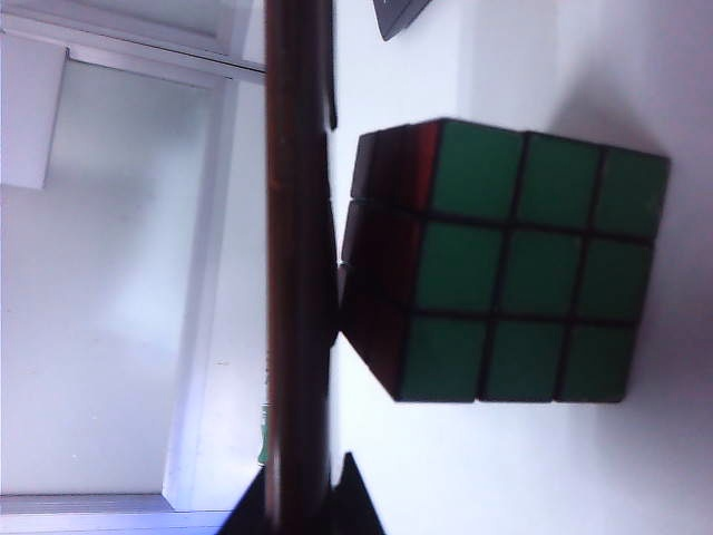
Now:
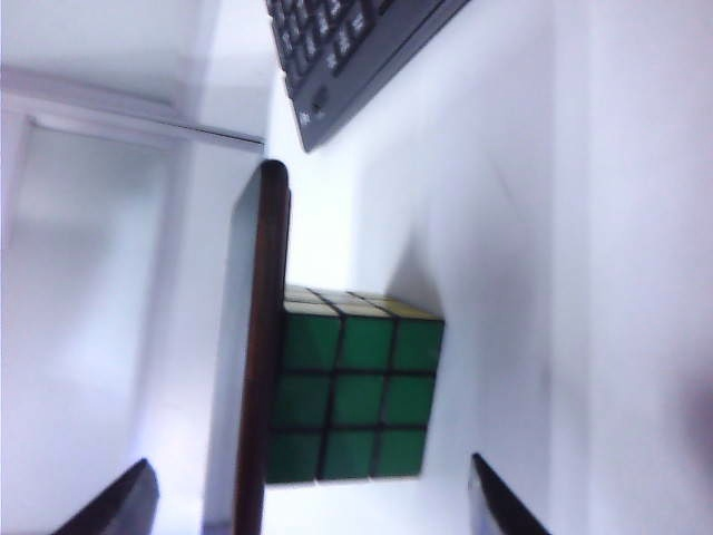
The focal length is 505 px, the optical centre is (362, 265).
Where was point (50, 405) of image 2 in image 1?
[95, 359]
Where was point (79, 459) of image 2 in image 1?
[126, 416]
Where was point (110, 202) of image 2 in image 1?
[151, 147]
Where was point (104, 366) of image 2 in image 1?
[149, 320]
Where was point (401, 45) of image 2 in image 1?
out of view
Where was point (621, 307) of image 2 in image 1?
out of view
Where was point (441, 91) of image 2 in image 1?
out of view
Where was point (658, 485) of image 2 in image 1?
out of view
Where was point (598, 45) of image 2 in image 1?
out of view
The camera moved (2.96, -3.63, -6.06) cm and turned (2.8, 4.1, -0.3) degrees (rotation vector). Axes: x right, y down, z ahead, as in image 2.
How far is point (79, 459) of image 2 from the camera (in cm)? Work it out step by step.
Match in image 1: (126, 416)
Lens distortion: small
Without the rotation = (126, 416) rotated by (-2.8, -4.1, 0.3) degrees = (75, 448)
Parallax in y = 448 - 459 = -11 px
Pixels from centre = 448 - 265 = 183 px
Depth = (focal length × move down - pixels from centre × move ahead) / parallax = (505 × (-3.63) - 183 × (-6.06)) / (-11) = (-1833.15 - (-1108.98)) / (-11) = -724.17 / (-11) = 65.8 cm
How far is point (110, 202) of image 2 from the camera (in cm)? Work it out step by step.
Match in image 1: (151, 147)
Lens distortion: small
Without the rotation = (151, 147) rotated by (-2.8, -4.1, 0.3) degrees = (110, 168)
Parallax in y = 168 - 202 = -34 px
Pixels from centre = 168 - 265 = -97 px
Depth = (focal length × move down - pixels from centre × move ahead) / parallax = (505 × (-3.63) - (-97) × (-6.06)) / (-34) = (-1833.15 - 587.82) / (-34) = -2420.97 / (-34) = 71.2 cm
